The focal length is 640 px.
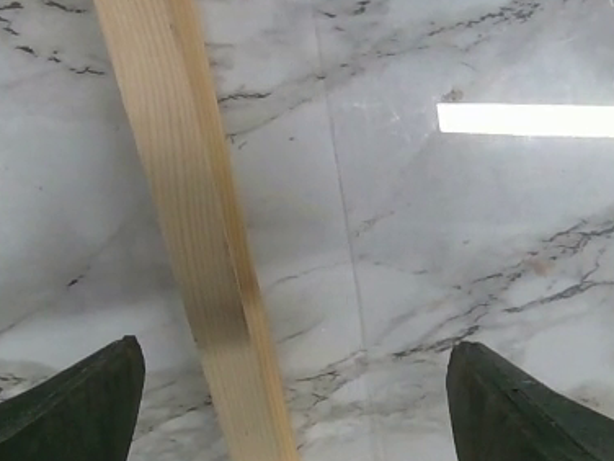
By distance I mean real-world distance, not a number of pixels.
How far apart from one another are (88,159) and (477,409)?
110 millimetres

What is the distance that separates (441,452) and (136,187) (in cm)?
14.8

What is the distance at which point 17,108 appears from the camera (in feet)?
0.51

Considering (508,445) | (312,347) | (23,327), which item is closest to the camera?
(508,445)

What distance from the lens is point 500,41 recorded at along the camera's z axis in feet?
0.57

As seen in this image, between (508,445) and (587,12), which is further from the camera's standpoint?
(587,12)

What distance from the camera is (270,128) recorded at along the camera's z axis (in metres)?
0.17

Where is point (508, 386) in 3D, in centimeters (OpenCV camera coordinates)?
(3.5, 2.7, 10.9)

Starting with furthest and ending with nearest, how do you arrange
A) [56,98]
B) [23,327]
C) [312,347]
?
1. [312,347]
2. [23,327]
3. [56,98]

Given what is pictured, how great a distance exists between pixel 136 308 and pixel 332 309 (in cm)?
5.8

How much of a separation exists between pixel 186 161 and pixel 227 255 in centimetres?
2.6

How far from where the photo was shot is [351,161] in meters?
0.18

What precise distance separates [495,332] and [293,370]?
0.07 metres

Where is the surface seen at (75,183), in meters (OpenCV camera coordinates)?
(-0.058, -0.012, 0.164)

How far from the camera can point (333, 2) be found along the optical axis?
0.527ft

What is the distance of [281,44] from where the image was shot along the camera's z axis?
16.2cm

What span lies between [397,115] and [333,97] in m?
0.02

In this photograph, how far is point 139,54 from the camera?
0.465 ft

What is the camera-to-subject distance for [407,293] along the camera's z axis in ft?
0.66

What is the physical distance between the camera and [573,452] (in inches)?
3.20

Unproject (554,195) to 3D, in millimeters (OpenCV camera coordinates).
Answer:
(77, -11, 198)

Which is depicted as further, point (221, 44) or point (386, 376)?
point (386, 376)

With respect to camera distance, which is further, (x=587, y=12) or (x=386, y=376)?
(x=386, y=376)
